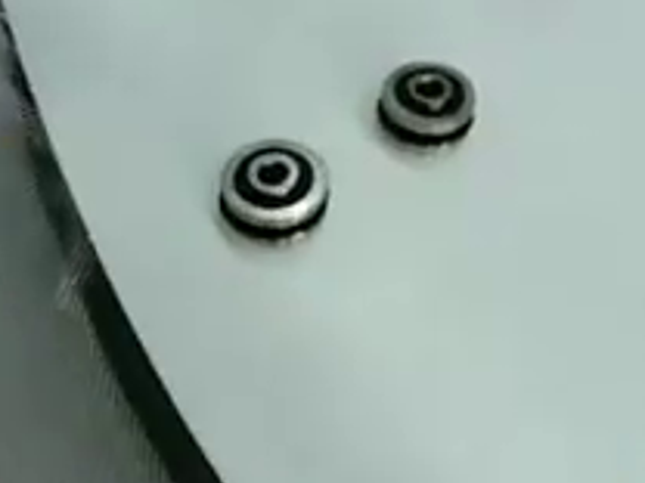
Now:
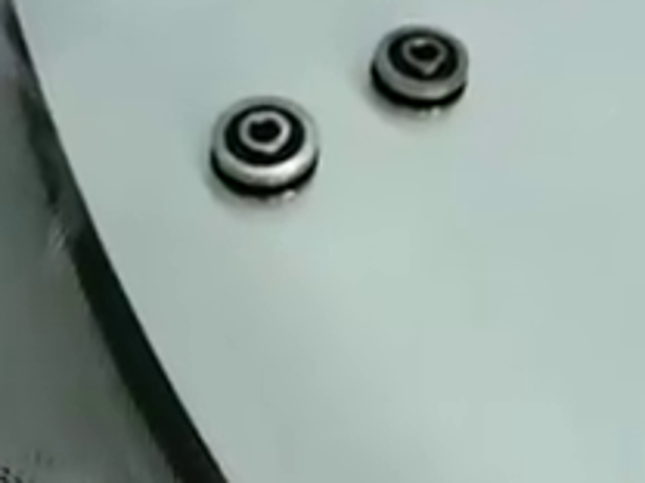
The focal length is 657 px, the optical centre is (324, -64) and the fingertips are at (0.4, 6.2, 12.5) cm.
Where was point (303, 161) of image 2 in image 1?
[313, 202]
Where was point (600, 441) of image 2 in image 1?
[600, 460]
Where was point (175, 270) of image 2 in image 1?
[185, 310]
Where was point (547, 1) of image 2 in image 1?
[548, 31]
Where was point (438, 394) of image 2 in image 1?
[449, 423]
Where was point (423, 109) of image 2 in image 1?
[431, 145]
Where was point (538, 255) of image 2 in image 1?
[544, 283]
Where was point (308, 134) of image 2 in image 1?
[317, 175]
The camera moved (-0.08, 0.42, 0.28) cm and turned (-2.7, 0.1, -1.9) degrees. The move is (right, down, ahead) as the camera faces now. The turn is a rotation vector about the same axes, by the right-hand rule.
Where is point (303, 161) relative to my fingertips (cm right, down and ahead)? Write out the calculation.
In image 1: (313, 202)
Lens distortion: too large to triangulate
Depth: about 23.7 cm
Right of the camera: about -0.8 cm
Down from the camera: about 8.5 cm
From the fingertips = (right, down, depth) - fingertips = (-0.8, 8.5, 23.7) - (0.4, 6.2, 12.5) = (-1.2, 2.3, 11.2) cm
If I closed now, would that point be between the fingertips? no
